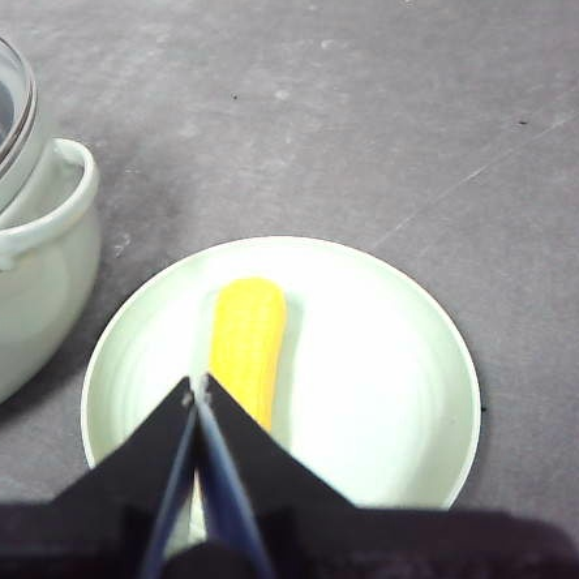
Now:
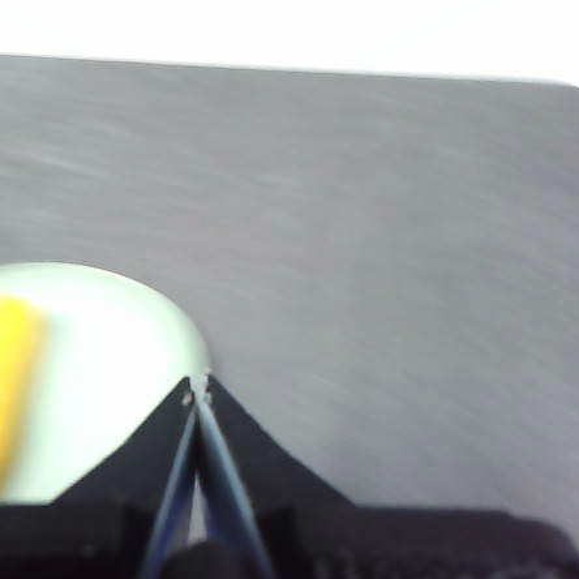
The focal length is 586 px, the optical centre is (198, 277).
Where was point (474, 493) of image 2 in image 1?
out of view
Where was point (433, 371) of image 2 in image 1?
out of view
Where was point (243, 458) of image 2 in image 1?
on the gripper
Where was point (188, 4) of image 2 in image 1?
out of view
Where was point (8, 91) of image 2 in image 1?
[230, 2]
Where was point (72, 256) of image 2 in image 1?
[318, 220]
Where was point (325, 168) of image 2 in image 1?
out of view
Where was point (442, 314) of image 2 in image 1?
out of view
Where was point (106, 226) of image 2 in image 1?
[352, 183]
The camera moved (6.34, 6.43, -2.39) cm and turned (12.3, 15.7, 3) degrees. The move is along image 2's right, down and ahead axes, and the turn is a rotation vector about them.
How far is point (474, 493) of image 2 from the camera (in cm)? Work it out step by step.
Same point in image 1: out of view, so can't triangulate
Depth: about 29.2 cm
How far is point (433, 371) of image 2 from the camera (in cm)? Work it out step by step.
Same point in image 1: out of view, so can't triangulate
Depth: about 35.2 cm
